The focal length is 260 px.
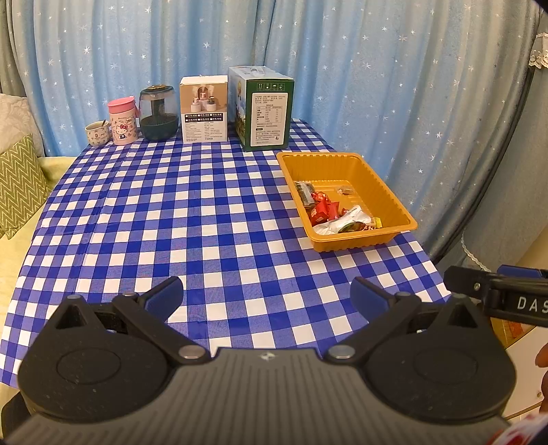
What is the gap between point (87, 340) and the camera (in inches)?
2.13

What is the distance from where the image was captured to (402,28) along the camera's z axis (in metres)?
0.67

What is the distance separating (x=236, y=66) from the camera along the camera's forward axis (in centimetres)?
73.6

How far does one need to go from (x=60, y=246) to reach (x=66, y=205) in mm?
137

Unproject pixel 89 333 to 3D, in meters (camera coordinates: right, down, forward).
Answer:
(-0.053, 0.035, 0.057)

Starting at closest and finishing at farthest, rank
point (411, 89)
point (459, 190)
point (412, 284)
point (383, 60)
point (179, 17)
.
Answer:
point (412, 284) → point (179, 17) → point (383, 60) → point (411, 89) → point (459, 190)

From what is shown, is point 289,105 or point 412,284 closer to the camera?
point 412,284

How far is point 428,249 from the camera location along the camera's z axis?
51.85 inches

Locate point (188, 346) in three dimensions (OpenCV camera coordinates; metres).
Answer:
(-0.022, 0.035, 0.061)

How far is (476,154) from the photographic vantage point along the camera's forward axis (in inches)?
35.12

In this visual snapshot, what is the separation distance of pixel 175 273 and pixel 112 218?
0.664ft

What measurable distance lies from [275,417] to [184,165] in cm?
62.6

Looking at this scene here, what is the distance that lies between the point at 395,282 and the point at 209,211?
0.36 m

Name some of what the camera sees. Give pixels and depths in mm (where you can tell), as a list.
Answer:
- pink mug [123, 119]: 645 mm
- dark packet [304, 191]
- green box [265, 109]: 609 mm
- white pouch [346, 220]: 437 mm
- small cup [97, 133]: 645 mm
- dark jar [159, 113]: 681 mm

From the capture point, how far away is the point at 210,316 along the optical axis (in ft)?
1.07

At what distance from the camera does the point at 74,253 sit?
0.37 m

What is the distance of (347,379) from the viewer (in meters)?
0.05

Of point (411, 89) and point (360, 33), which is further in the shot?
point (411, 89)
